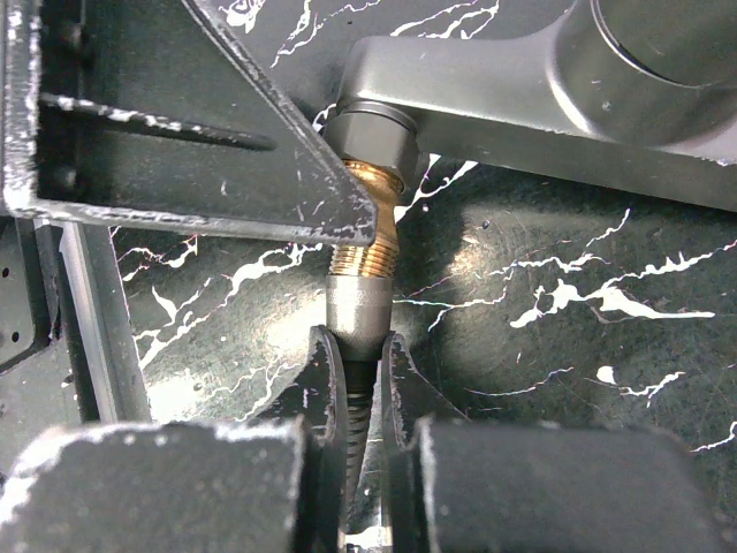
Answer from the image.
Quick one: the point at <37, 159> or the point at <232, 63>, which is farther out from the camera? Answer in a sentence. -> Comparing the point at <37, 159> and the point at <232, 63>, the more distant object is the point at <232, 63>.
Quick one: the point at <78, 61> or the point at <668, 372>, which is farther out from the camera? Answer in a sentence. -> Comparing the point at <78, 61> and the point at <668, 372>, the more distant object is the point at <668, 372>.
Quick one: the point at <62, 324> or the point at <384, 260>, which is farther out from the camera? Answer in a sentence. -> Comparing the point at <62, 324> and the point at <384, 260>, the more distant object is the point at <62, 324>.
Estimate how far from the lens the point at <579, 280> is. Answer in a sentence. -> The depth at the point at <579, 280> is 6.4 inches.
